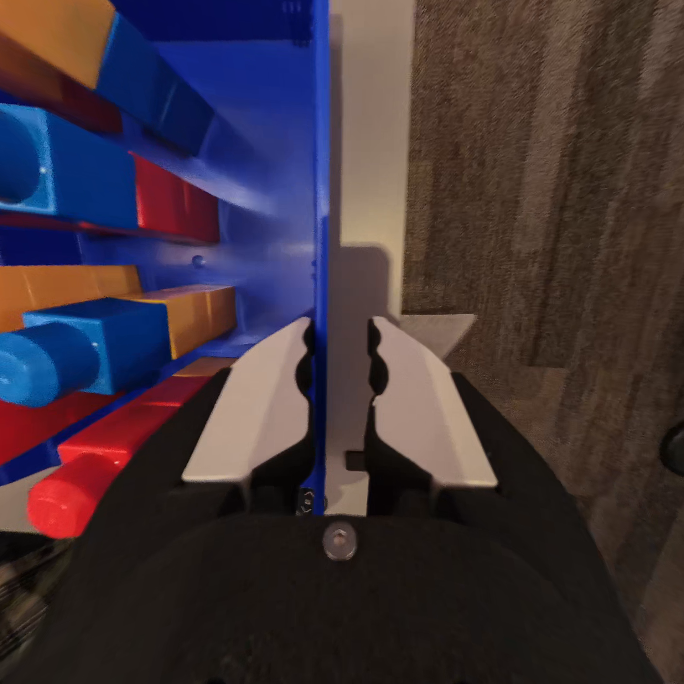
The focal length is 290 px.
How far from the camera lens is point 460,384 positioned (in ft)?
0.29

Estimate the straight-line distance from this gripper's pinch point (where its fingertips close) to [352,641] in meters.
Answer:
0.12

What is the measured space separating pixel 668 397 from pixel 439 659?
141.7 centimetres

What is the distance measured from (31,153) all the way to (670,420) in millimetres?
1533

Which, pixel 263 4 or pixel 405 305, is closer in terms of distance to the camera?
pixel 263 4

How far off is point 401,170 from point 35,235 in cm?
24.1

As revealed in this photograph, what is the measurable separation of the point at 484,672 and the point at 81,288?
0.746 ft

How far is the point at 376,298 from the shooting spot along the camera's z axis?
21.2 centimetres

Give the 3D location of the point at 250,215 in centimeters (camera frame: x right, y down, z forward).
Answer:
(-6.4, -8.9, 20.1)

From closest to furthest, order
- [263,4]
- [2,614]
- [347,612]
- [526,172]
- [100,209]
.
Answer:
[347,612] < [100,209] < [263,4] < [2,614] < [526,172]

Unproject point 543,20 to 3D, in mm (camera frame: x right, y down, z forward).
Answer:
(514, -818, 731)

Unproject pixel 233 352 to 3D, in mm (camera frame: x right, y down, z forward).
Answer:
(-87, 9, 228)

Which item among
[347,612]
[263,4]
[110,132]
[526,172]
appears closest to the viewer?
[347,612]

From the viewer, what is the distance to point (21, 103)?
163 millimetres

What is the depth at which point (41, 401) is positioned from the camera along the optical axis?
3.77 inches

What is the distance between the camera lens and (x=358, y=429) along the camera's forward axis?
241mm

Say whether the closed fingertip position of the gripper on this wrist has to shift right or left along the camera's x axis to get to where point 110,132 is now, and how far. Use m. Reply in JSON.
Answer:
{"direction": "left", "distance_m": 0.153}

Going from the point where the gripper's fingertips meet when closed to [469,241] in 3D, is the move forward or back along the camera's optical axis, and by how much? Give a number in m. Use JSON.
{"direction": "forward", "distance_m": 0.740}

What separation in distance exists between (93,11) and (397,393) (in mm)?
178

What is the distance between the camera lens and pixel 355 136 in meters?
0.18

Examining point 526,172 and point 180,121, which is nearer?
point 180,121

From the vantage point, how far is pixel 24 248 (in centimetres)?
18.0

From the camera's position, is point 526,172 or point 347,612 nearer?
point 347,612

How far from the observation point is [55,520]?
10.6 cm

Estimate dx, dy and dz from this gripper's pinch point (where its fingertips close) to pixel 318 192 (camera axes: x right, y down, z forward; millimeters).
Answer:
(-8, -45, -40)

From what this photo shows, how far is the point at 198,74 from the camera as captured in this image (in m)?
0.18

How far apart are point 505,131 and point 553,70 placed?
16.8 cm
